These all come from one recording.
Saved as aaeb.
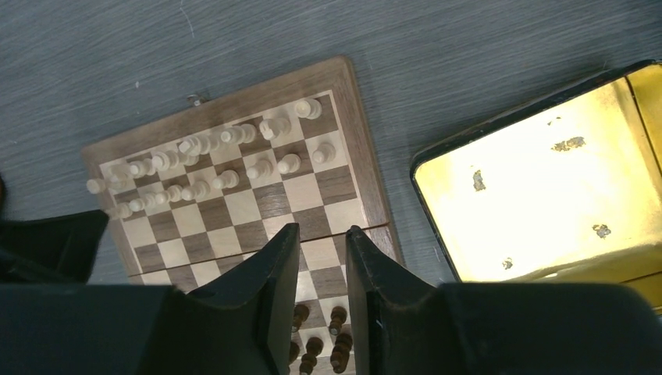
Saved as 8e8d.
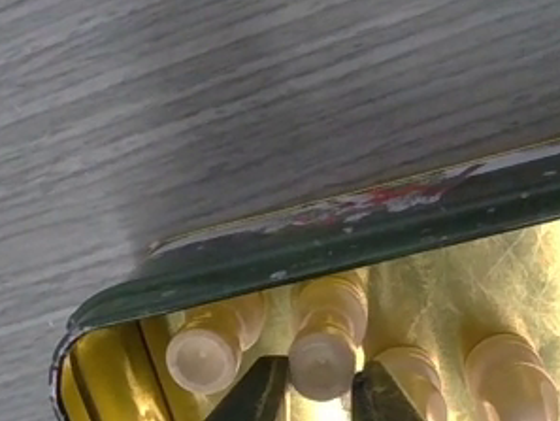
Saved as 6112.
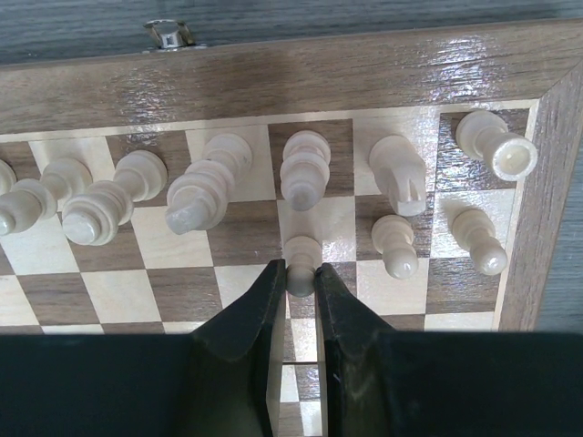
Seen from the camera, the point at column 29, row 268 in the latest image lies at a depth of 17.9 cm.
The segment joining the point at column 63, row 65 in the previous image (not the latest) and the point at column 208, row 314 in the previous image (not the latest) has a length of 6.4 cm.
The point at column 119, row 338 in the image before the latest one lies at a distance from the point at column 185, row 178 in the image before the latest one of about 4.1 cm.
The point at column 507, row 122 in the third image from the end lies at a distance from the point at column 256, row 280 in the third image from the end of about 22.5 cm.
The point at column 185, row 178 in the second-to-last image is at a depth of 18.1 cm.
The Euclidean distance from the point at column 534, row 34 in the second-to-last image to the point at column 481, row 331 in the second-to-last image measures 6.4 cm.
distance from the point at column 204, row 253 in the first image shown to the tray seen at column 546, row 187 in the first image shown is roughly 31.6 cm
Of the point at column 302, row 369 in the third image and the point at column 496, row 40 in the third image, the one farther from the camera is the point at column 302, row 369 in the third image.
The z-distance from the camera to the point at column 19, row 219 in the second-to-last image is 18.7 cm.
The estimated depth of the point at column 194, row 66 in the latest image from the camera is 13.6 cm.
